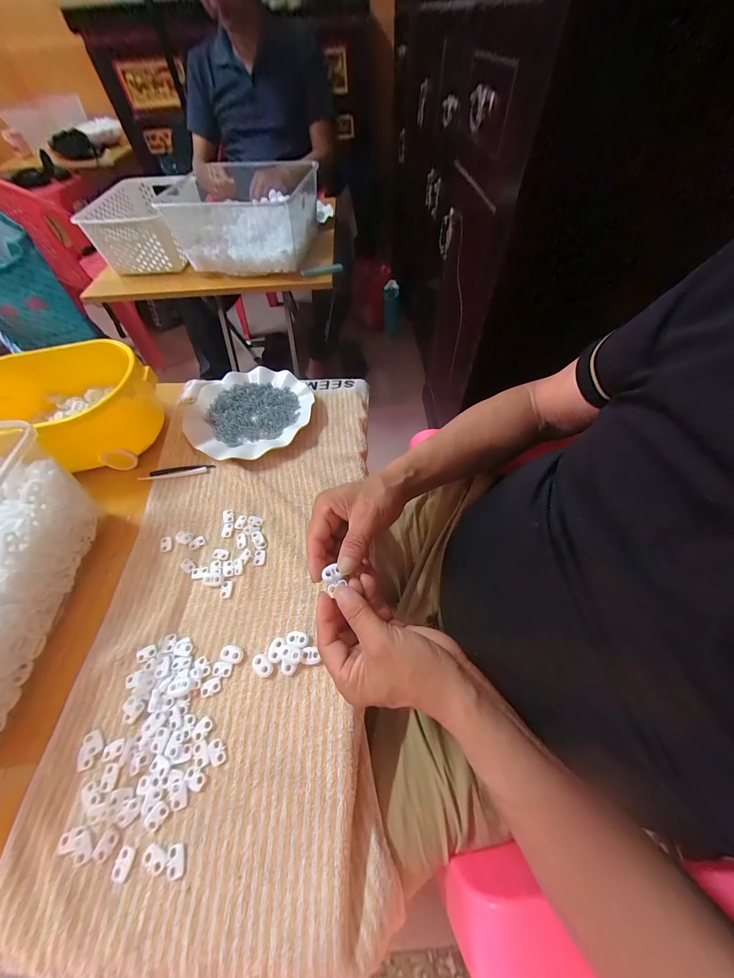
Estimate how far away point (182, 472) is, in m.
0.43
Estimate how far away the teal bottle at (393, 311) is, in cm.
139.3
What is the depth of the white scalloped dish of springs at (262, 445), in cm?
47.2
